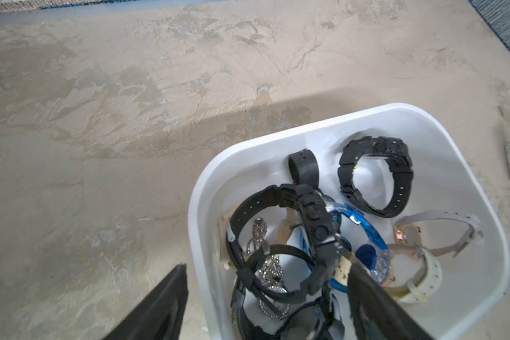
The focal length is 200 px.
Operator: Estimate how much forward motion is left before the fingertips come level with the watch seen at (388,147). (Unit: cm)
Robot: 11.2cm
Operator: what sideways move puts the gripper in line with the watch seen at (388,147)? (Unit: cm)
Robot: 11.3cm to the right
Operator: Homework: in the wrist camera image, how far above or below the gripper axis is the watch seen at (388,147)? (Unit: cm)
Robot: 0.9cm up
